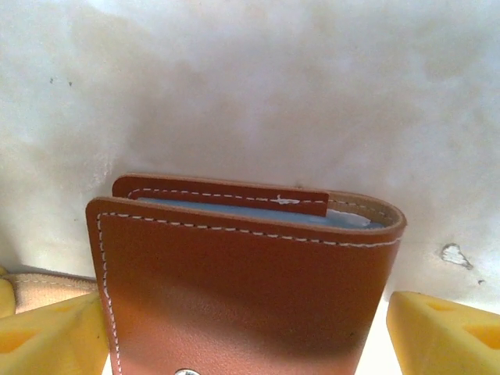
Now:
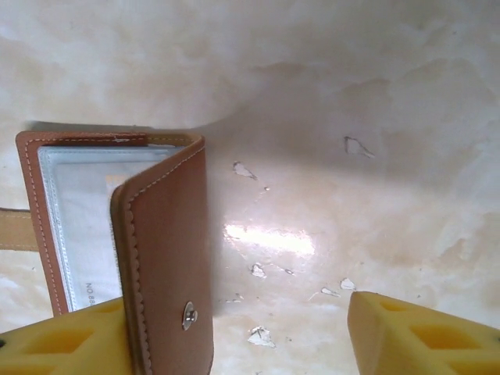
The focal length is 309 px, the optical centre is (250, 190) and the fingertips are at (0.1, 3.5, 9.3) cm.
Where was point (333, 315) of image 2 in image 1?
out of view
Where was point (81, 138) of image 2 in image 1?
[218, 191]
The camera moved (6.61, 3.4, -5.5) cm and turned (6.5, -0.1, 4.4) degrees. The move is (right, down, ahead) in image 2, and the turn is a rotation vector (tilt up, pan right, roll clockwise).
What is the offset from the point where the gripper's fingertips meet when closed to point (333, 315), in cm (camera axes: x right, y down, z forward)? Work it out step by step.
Same point in image 1: out of view, so can't triangulate
Depth: about 16.7 cm
Right of the camera = (x - centre x) * depth / focal length = (333 - 250) * 16.7 / 309 = 4.5 cm
Down from the camera = (y - centre y) * depth / focal length = (315 - 190) * 16.7 / 309 = 6.8 cm
Offset = (right, down, depth) - fingertips = (4.5, 6.8, 16.7) - (0.1, 3.5, 9.3) = (4.4, 3.3, 7.4) cm
Between the fingers? no
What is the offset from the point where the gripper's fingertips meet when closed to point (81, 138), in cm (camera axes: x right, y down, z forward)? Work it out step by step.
Same point in image 1: (218, 191)
Lens distortion: small
Corrected for the turn = (218, 191) rotated by (-6.5, 0.1, -4.4) degrees = (220, 229)
Disparity in x = 220 - 81 = 139 px
Pixels from centre = 220 - 250 = -30 px
Depth = (focal length * move right - pixels from centre * move ahead) / disparity = (309 * 6.61 - (-30) * (-5.5)) / 139 = (2042.49 - 165) / 139 = 1877.49 / 139 = 13.5 cm
Right of the camera = (x - centre x) * depth / focal length = (81 - 250) * 13.5 / 309 = -7.4 cm
Down from the camera = (y - centre y) * depth / focal length = (138 - 190) * 13.5 / 309 = -2.3 cm
Offset = (right, down, depth) - fingertips = (-7.4, -2.3, 13.5) - (0.1, 3.5, 9.3) = (-7.5, -5.8, 4.2) cm
Between the fingers? no
